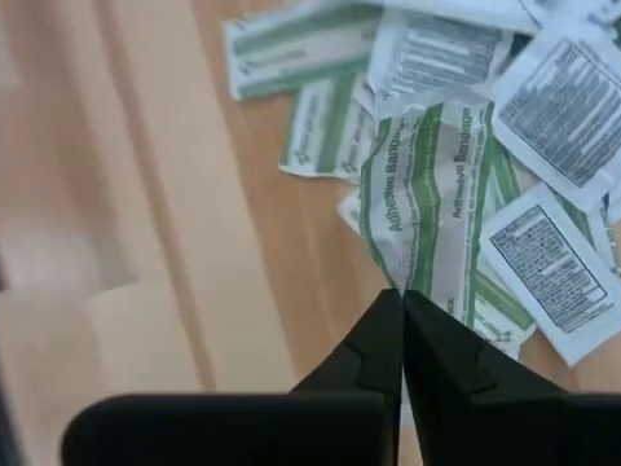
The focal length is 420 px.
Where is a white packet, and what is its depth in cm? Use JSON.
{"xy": [544, 259], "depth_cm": 15.5}
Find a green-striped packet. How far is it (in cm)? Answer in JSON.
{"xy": [299, 44], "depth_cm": 16.6}
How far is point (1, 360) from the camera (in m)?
0.20
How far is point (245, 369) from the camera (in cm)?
18.0
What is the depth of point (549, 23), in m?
0.14
